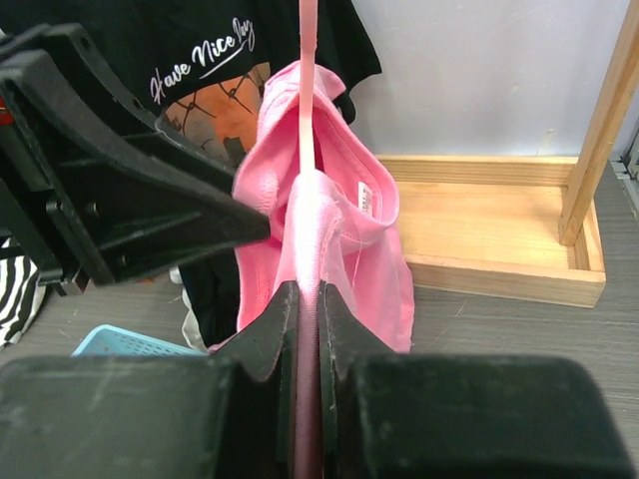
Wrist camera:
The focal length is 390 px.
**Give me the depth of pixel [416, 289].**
About 21.5 inches from the camera.

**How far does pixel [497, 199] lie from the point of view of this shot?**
It's roughly 24.6 inches from the lens.

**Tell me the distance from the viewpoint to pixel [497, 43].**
Roughly 23.0 inches.

